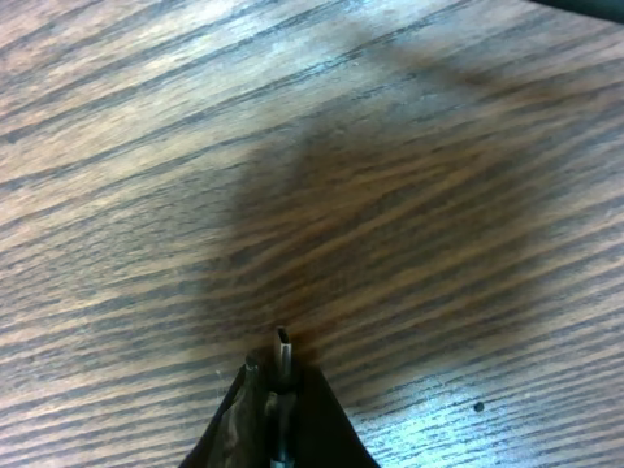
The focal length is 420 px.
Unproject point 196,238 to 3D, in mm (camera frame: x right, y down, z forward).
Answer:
(-26, 1, 95)

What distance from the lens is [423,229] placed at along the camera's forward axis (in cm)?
8.9

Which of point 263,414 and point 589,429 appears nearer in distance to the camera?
point 263,414

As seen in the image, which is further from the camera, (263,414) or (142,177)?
(142,177)

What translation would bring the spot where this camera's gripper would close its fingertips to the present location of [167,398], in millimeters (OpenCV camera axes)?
(-33, 7, 11)

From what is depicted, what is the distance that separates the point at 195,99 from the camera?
0.087m

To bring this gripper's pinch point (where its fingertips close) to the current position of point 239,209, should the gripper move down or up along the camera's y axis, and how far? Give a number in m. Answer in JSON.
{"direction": "up", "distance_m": 0.040}

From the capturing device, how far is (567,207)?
86 millimetres

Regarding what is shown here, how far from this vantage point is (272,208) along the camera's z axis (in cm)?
9.1

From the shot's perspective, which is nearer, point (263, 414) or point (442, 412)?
point (263, 414)

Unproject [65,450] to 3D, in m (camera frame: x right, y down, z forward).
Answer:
(-0.068, 0.060, 0.113)

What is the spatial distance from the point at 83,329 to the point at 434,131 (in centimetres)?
9.5

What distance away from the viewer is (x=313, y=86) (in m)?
0.085

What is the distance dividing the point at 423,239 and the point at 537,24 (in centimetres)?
4.6

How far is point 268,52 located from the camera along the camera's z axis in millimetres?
84

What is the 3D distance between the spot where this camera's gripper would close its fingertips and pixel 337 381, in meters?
0.011

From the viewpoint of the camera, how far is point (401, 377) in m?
0.098

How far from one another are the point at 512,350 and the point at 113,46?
108mm

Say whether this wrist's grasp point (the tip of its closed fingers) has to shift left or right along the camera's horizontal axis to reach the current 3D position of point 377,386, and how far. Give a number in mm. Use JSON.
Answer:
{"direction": "right", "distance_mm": 19}

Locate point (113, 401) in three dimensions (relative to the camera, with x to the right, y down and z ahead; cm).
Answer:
(-5.2, 4.3, 10.7)

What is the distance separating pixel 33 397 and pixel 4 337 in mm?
18

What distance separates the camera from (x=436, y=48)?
3.21 inches

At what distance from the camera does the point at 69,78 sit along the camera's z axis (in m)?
0.089

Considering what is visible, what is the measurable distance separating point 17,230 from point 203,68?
0.199 ft
